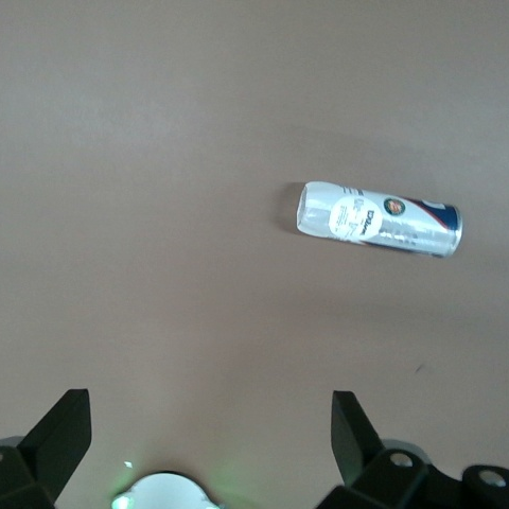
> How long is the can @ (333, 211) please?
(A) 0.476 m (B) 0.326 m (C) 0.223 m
C
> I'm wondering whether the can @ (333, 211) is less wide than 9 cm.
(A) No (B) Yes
B
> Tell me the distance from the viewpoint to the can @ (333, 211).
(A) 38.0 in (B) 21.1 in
B
